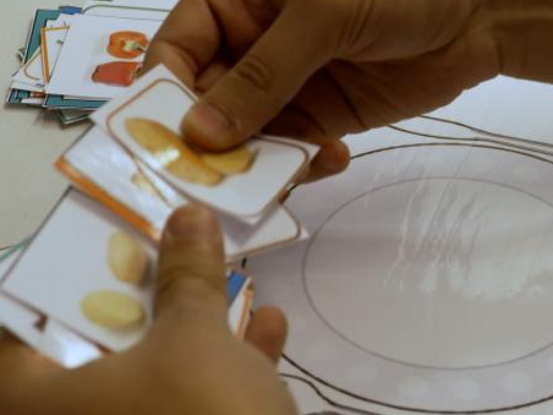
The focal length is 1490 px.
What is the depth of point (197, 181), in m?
0.510
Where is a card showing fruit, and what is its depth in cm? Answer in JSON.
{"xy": [193, 167], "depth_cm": 51.5}
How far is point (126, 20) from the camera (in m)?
0.659
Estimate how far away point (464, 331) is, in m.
0.522
